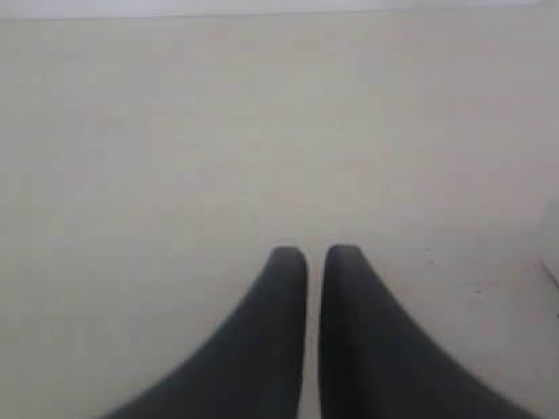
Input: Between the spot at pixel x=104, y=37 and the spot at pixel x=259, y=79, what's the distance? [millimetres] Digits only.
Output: 167
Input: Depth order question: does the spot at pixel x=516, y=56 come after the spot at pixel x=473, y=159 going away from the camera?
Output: Yes.
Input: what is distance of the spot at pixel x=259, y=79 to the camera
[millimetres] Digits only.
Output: 524
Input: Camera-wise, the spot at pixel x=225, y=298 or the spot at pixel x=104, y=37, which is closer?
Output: spot at pixel x=225, y=298
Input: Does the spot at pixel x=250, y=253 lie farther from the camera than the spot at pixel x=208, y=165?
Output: No.
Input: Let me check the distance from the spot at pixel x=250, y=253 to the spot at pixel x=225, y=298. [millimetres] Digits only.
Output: 34
